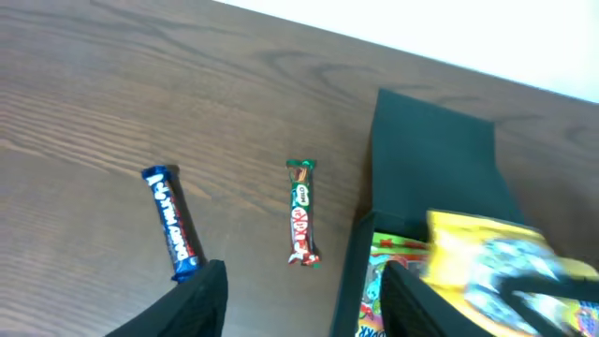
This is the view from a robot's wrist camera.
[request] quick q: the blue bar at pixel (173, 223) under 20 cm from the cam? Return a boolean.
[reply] False
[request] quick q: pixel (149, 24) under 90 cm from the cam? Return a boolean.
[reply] True
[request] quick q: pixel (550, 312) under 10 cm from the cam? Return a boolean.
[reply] False
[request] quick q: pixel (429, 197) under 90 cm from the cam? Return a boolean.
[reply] True
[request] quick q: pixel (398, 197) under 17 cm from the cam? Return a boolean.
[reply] False
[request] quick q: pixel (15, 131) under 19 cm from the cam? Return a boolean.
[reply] False
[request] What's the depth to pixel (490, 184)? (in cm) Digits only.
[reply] 41.8
